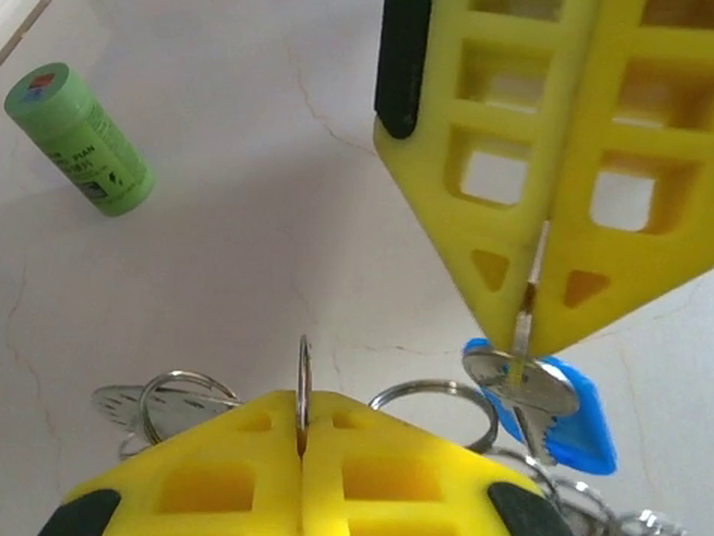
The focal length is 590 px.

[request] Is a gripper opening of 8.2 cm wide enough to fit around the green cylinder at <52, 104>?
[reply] Yes
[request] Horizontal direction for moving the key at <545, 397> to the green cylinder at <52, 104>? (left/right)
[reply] left
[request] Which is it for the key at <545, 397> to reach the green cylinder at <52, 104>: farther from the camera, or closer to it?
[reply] farther
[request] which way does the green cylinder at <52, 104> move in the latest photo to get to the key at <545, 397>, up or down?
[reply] down
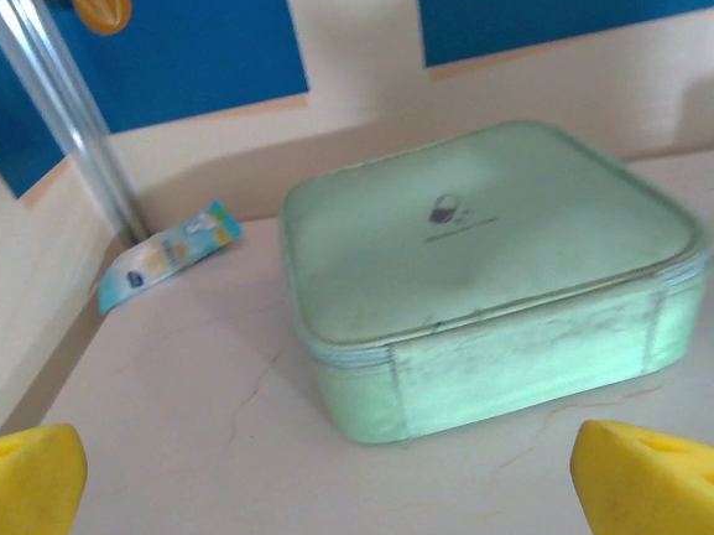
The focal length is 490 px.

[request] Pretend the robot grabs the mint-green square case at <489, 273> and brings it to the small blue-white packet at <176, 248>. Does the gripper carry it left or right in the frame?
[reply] left
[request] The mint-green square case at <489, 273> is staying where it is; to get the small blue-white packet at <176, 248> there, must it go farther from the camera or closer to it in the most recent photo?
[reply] closer
